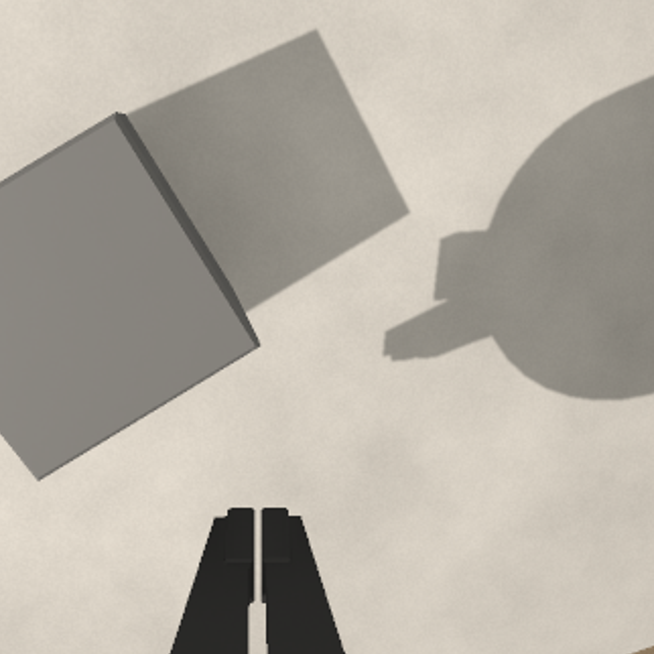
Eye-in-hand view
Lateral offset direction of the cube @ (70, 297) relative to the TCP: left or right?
left
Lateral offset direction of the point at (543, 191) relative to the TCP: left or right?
right
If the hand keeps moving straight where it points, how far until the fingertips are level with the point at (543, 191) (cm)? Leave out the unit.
6.7
